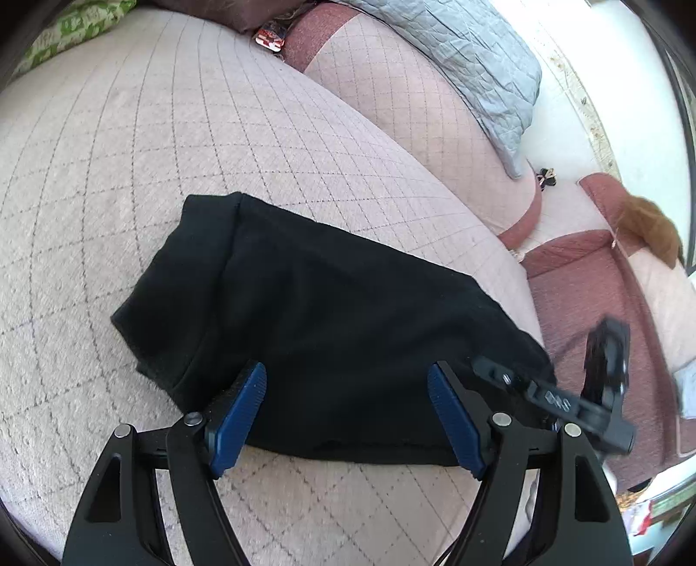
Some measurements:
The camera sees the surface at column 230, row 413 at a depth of 72 mm.
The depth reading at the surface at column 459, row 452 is 69 mm.
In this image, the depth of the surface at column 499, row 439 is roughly 59 mm.
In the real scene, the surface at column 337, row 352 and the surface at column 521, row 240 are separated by 745 mm, point to point.
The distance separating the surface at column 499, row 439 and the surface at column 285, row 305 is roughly 112 mm.
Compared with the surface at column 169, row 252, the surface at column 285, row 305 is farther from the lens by 38 mm.
